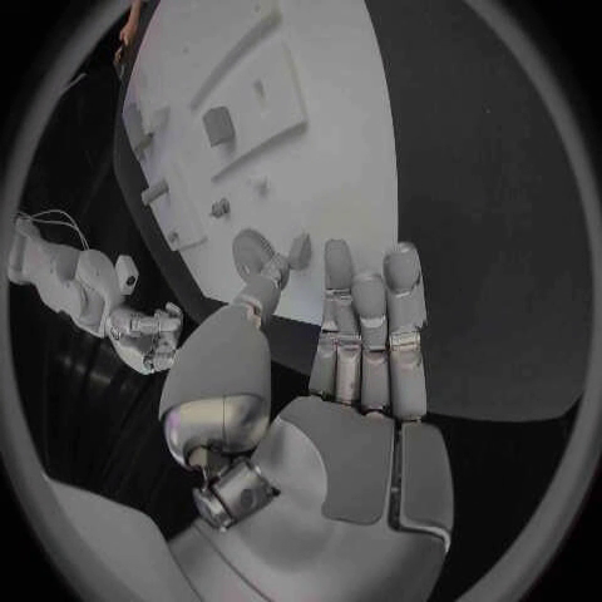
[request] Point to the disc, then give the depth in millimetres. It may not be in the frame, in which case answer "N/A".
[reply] x=255, y=255, 161mm
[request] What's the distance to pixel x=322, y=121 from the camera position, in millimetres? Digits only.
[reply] 83
